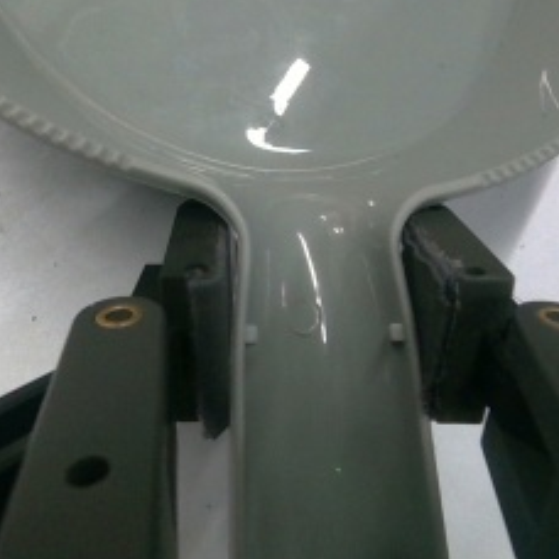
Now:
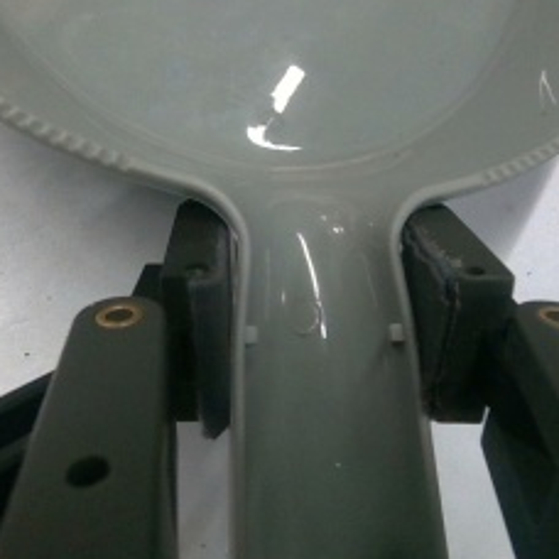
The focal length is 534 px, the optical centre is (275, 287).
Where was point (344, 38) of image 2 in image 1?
[342, 21]
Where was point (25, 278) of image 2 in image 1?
[33, 245]
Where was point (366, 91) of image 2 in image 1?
[364, 72]
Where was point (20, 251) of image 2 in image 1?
[28, 219]
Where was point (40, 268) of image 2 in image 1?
[47, 236]
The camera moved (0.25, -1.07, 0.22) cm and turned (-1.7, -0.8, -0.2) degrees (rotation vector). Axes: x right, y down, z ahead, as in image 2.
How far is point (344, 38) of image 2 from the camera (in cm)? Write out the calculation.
In image 1: (342, 21)
Lens distortion: small
With the camera's turn undone = (342, 21) rotated by (1.7, 0.8, 0.2) degrees = (352, 1)
Disparity in y = 1 - 38 = -37 px
Pixels from centre = 1 - 287 = -286 px
Depth = (focal length × move down - pixels from centre × move ahead) / disparity = (534 × (-1.07) - (-286) × 0.22) / (-37) = (-571.38 - (-62.92)) / (-37) = -508.46 / (-37) = 13.7 cm
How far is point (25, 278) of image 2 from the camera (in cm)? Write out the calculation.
In image 1: (33, 245)
Lens distortion: small
With the camera's turn undone = (33, 245) rotated by (1.7, 0.8, 0.2) degrees = (41, 228)
Disparity in y = 228 - 278 = -50 px
Pixels from centre = 228 - 287 = -59 px
Depth = (focal length × move down - pixels from centre × move ahead) / disparity = (534 × (-1.07) - (-59) × 0.22) / (-50) = (-571.38 - (-12.98)) / (-50) = -558.4 / (-50) = 11.2 cm
